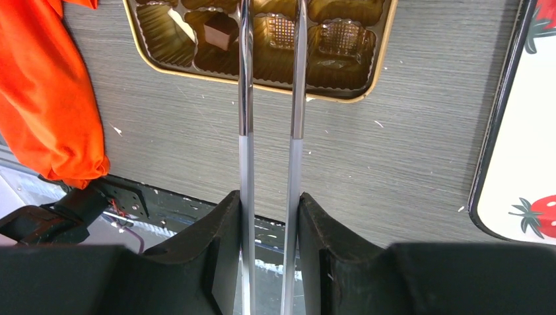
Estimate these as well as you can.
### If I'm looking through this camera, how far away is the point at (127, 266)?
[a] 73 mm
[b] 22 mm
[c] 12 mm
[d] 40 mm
d

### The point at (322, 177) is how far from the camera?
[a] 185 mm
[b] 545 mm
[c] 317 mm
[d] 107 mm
c

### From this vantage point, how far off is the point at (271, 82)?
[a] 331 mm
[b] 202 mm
b

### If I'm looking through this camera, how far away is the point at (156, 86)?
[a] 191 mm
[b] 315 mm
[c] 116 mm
b

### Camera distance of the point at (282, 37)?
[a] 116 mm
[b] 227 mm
b

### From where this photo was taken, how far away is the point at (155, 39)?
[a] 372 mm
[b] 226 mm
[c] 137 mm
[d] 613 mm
b

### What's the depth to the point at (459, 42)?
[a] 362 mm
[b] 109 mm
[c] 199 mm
c

